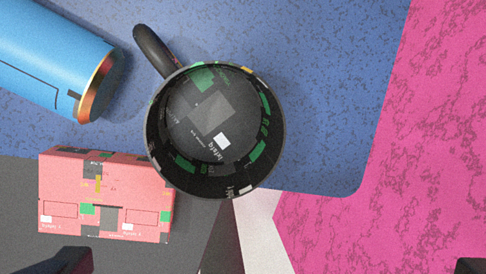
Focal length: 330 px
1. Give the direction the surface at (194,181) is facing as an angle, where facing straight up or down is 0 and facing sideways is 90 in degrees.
Approx. 89°.
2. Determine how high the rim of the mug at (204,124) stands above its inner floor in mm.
Approx. 65 mm.
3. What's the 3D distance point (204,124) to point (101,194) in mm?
Approx. 85 mm.
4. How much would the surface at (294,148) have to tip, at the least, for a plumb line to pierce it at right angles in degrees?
Approx. 0°.
